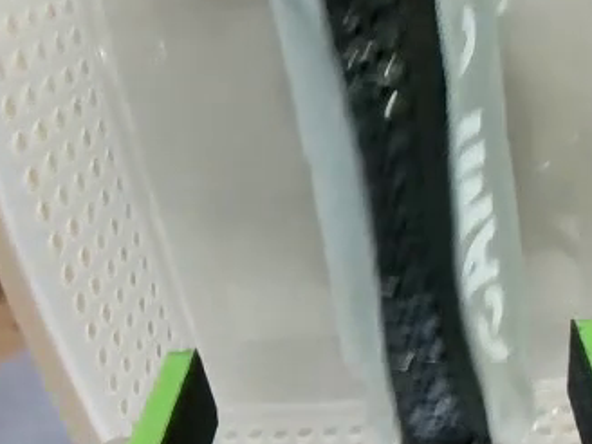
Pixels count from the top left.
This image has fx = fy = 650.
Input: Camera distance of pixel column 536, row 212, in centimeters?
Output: About 24.3 cm
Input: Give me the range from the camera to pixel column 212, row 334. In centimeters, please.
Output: About 28.7 cm
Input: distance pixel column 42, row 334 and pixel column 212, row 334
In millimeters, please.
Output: About 92 mm
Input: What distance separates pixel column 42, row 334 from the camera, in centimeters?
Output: About 30.9 cm
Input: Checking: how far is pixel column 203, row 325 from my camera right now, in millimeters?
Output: About 285 mm
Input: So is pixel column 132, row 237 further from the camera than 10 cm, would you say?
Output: Yes
